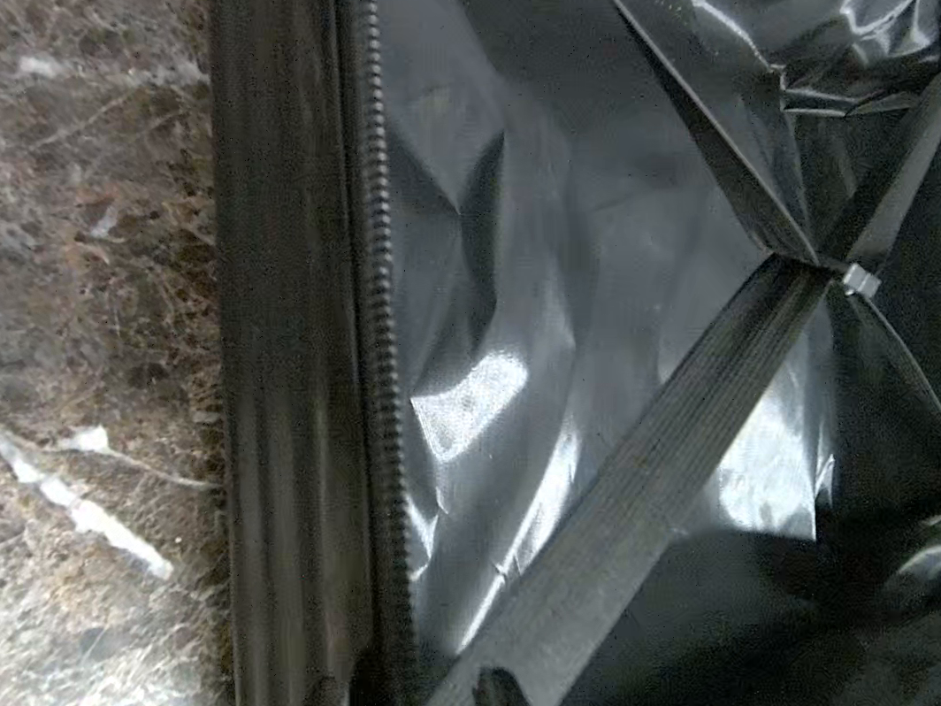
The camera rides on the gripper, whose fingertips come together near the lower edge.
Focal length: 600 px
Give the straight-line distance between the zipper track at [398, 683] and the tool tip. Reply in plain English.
The zipper track at [398, 683] lies roughly 0.012 metres from the fingertips.
